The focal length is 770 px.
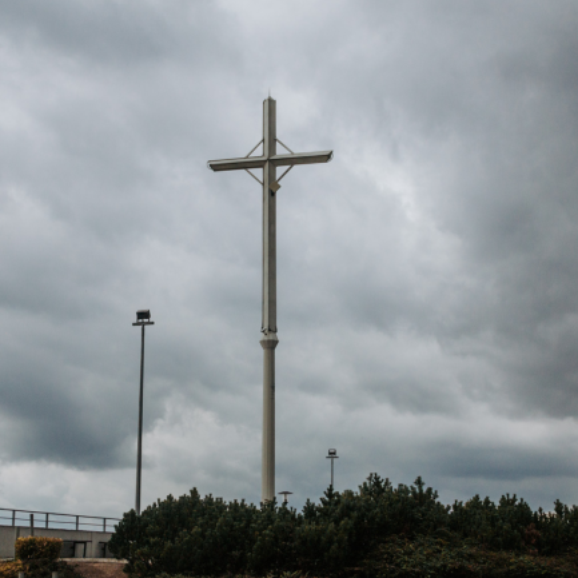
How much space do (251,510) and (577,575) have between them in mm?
7994

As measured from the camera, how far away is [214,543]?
59.7ft

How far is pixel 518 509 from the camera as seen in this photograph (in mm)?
20224

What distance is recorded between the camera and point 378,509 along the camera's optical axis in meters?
18.8

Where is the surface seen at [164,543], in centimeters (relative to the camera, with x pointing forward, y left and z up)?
(1883, 313, -644)

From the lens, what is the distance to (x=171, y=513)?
20481 mm

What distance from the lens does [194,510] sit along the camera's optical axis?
20.3 meters

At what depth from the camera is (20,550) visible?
862 inches

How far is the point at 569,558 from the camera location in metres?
18.7

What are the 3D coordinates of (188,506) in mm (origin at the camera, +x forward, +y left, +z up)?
(20647, 2756, -6000)

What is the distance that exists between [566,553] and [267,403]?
8560 mm

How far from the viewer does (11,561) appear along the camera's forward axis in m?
21.7

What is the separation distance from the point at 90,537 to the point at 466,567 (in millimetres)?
16384

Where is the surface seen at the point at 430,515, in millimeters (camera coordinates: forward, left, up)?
(19695, -3682, -5927)

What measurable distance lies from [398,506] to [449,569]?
2.86 metres

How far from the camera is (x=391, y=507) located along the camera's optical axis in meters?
19.4
